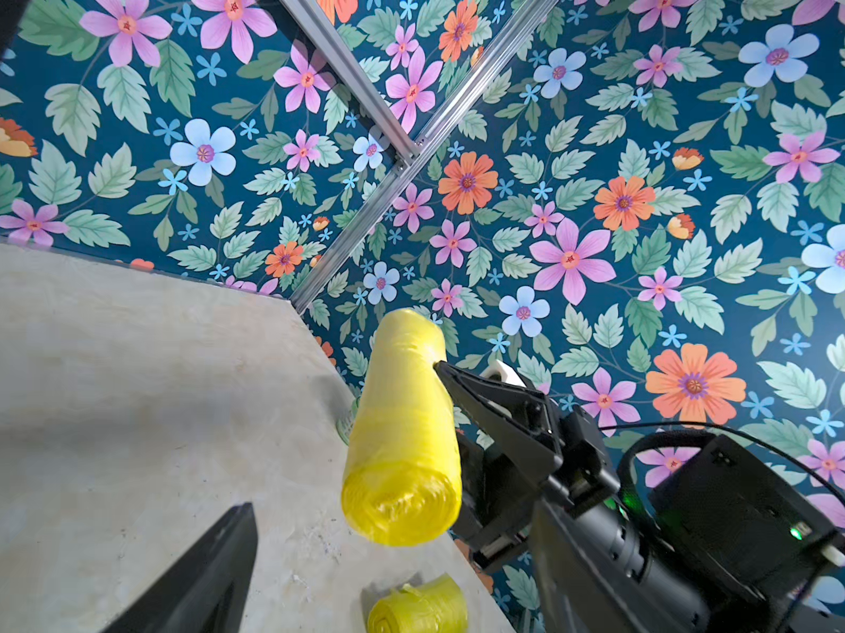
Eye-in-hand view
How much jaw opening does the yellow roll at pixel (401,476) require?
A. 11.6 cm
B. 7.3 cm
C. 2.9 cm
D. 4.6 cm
D
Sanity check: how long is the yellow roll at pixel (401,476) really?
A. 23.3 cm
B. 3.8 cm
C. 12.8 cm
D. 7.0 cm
C
